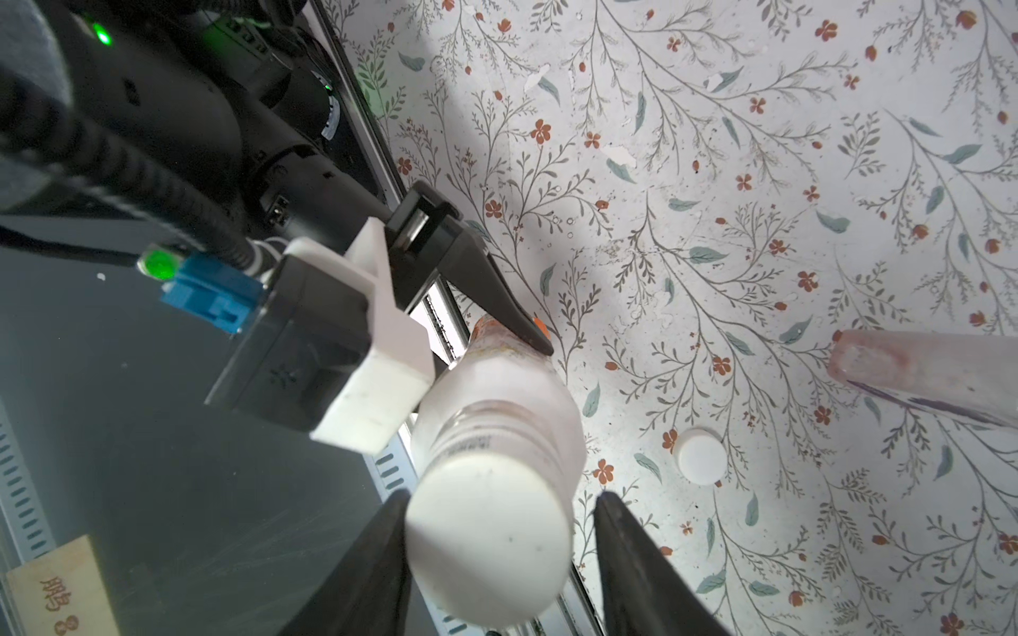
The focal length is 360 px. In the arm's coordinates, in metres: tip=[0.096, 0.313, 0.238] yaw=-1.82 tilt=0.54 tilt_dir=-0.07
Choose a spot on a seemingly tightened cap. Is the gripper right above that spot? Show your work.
Seemingly tightened cap: at (489, 536)
Where the gripper would land: (507, 514)
Gap right in the picture ≈ -0.002 m
Gap up in the picture ≈ 0.003 m
Picture right, in the arm's axes = (cos(yaw), sin(yaw)) = (cos(-1.82), sin(-1.82)) = (-0.247, -0.969)
Picture up, in the arm's axes = (-sin(yaw), cos(yaw)) = (0.969, -0.247)
Move = gap right × picture right + gap up × picture up = -0.002 × (-0.247, -0.969) + 0.003 × (0.969, -0.247) = (0.003, 0.001) m
New position = tip + move = (0.096, 0.313) + (0.003, 0.001) = (0.099, 0.314) m
Distance to move = √(0.003² + 0.001²) = 0.003 m
Lined up (within 0.02 m)? 0.003 < 0.02, so yes
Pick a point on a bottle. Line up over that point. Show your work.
Bottle: at (497, 412)
Where the gripper would land: (507, 514)
Gap right in the picture ≈ -0.003 m
Gap up in the picture ≈ 0.025 m
Picture right, in the arm's axes = (cos(yaw), sin(yaw)) = (cos(-1.82), sin(-1.82)) = (-0.247, -0.969)
Picture up, in the arm's axes = (-sin(yaw), cos(yaw)) = (0.969, -0.247)
Move = gap right × picture right + gap up × picture up = -0.003 × (-0.247, -0.969) + 0.025 × (0.969, -0.247) = (0.025, -0.003) m
New position = tip + move = (0.096, 0.313) + (0.025, -0.003) = (0.121, 0.310) m
Distance to move = √(0.025² + (-0.003)²) = 0.025 m
Already lined up (within 0.02 m)? 0.025 ≥ 0.02, so no
